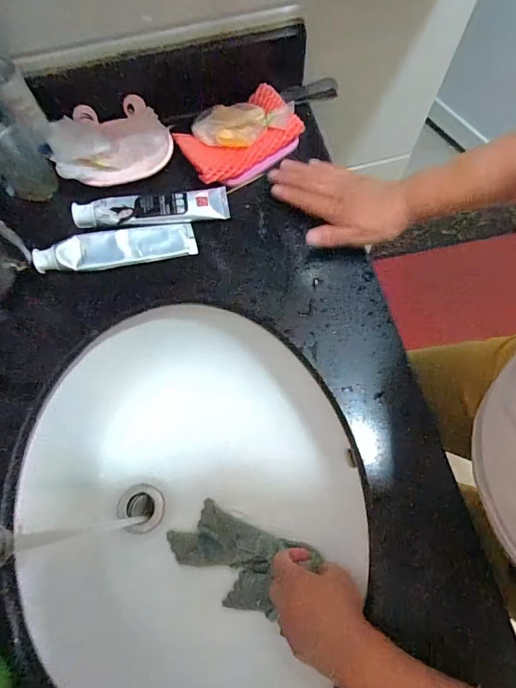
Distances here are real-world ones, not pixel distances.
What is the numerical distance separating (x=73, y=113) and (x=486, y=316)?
657 millimetres

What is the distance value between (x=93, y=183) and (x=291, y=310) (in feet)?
0.946

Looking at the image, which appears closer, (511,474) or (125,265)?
(511,474)

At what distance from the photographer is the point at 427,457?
0.412 meters

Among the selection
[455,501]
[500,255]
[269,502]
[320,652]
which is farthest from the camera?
[500,255]

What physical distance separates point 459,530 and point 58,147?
588 millimetres

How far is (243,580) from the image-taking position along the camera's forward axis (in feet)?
1.668

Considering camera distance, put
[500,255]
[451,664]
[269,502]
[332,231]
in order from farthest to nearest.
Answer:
[500,255] > [269,502] > [332,231] > [451,664]

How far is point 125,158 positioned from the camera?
0.512 meters

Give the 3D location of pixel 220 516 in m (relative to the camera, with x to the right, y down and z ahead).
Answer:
(-0.049, 0.223, 0.544)

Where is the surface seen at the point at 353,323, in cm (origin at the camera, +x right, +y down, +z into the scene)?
(10.5, -2.2, 46.0)

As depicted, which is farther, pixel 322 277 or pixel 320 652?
pixel 322 277

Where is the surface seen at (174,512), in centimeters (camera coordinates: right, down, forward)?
(-11.1, 22.3, 55.5)

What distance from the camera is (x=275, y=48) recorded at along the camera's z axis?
1.747 feet

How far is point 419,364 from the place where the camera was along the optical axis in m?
0.569

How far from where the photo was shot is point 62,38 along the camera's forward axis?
1.506ft

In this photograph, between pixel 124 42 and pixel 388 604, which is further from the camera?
pixel 124 42

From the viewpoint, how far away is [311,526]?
50.0 centimetres

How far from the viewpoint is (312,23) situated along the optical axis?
64.1cm

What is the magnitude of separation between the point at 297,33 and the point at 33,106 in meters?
0.328

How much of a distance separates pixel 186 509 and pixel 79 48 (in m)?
0.567

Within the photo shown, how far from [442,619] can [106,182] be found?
0.565m

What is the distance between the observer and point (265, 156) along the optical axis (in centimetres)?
53.2
